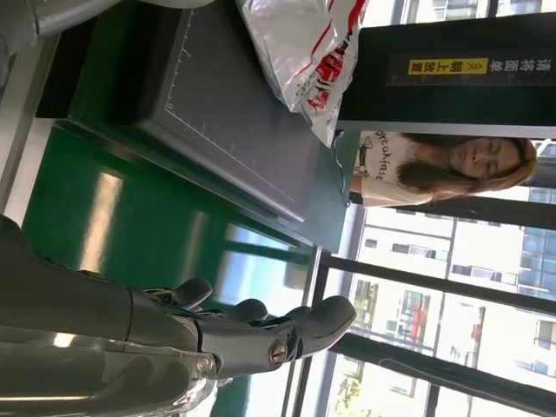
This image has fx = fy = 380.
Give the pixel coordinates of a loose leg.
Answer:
Not in view.
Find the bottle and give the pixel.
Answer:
Not in this picture.
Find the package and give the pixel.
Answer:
<311, 52>
